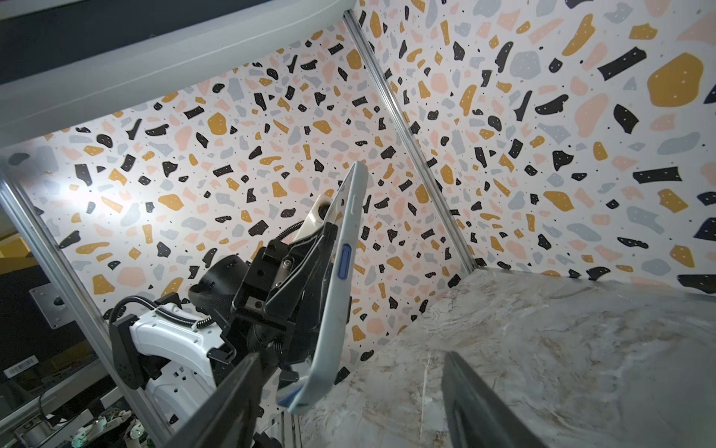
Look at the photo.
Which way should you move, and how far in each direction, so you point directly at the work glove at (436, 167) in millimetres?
I can't tell, because I don't see any work glove.
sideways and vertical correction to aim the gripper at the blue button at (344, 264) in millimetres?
Move 5 mm left and 14 mm up to align with the blue button at (344, 264).
